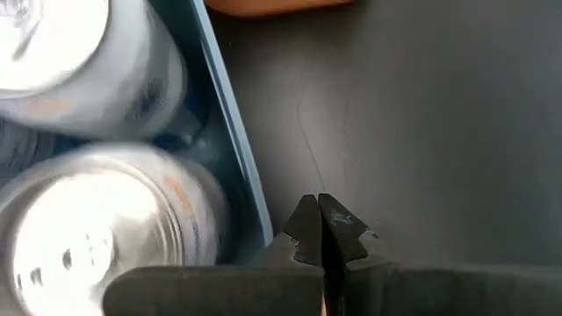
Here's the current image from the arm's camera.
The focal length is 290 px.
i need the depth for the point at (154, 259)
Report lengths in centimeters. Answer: Roughly 8.0 cm from the viewpoint.
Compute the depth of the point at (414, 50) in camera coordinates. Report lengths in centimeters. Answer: It's roughly 22.1 cm from the lens.
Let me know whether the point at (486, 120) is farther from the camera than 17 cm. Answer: Yes.
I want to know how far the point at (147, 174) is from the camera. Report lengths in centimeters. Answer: It's roughly 8.5 cm from the lens.
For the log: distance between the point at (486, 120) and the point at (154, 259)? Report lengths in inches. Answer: About 9.7 in apart.
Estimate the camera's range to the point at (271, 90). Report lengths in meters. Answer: It's 0.214 m away.
